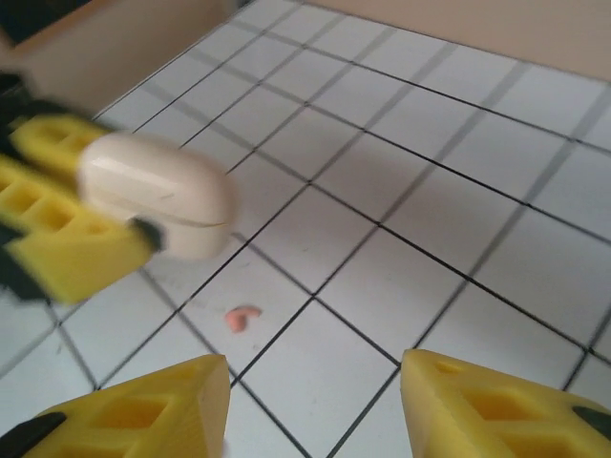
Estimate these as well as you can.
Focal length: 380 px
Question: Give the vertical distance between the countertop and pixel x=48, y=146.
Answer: 25.3 cm

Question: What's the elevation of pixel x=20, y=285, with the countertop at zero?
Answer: 23.4 cm

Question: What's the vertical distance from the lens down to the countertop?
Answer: 32.8 cm

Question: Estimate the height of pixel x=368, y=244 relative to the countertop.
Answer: 0.0 cm

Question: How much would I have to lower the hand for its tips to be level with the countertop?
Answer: 23.3 cm

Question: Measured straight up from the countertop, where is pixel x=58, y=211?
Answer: 24.6 cm

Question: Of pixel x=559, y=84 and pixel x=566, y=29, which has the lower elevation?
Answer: Pixel x=559, y=84

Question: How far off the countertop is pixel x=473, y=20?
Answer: 3.6 cm

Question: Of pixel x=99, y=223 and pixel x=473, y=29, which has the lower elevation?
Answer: Pixel x=473, y=29

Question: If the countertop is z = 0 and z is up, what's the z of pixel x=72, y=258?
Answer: 24.0 cm

